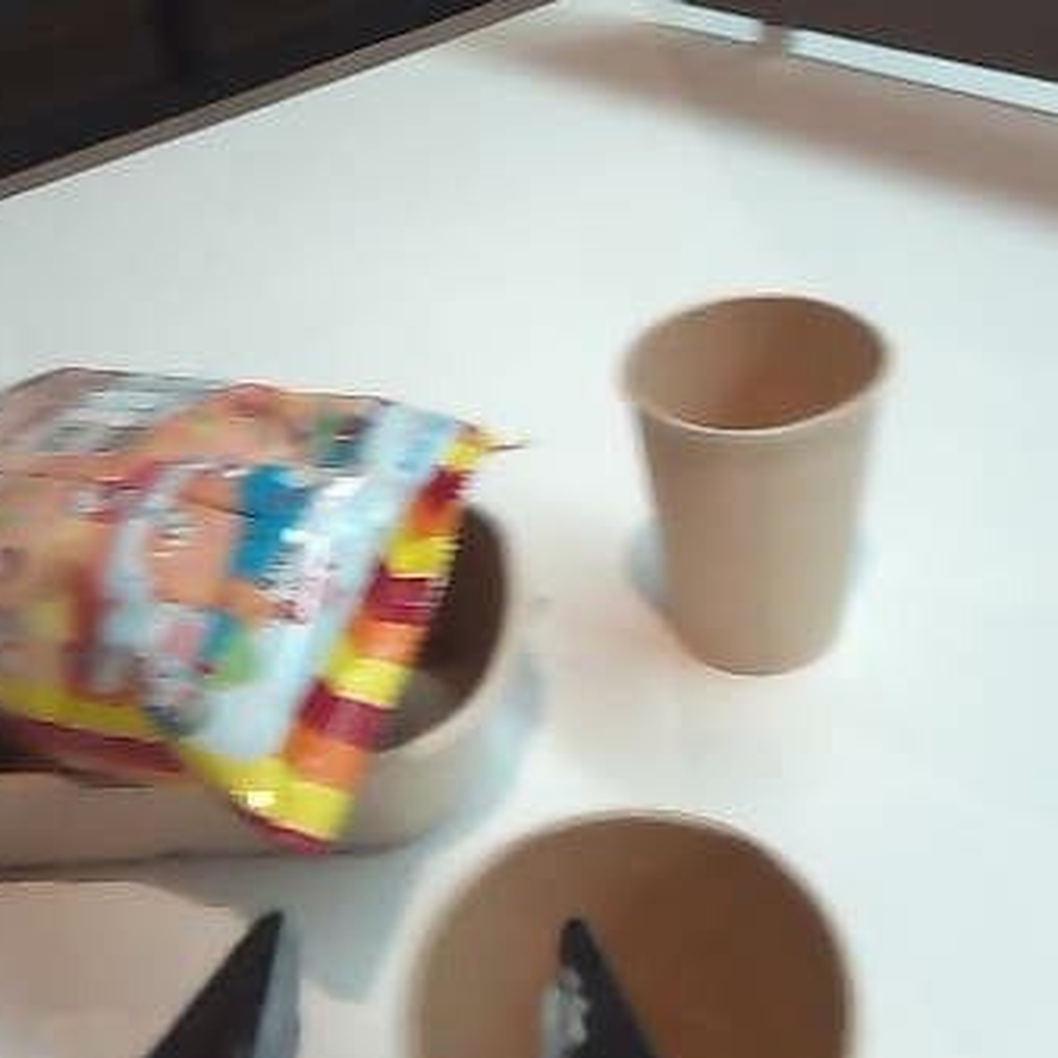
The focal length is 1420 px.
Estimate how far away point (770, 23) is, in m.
0.856
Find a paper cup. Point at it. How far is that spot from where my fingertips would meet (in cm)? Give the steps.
Where the fingertips would meet: pixel (415, 953), depth: about 9.6 cm
Paper cup: pixel (751, 387), depth: about 42.4 cm
Ahead = object depth - fingertip depth = 42.4 - 9.6 = 32.8 cm
Right of the fingertips: about 6.9 cm
Down from the fingertips: about -4.0 cm
Distance = sqrt(ahead^2 + right^2 + down^2) = sqrt(32.8^2 + 6.9^2 + (-4.0)^2) = 33.8 cm
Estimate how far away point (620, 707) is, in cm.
41.4
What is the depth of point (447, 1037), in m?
0.244
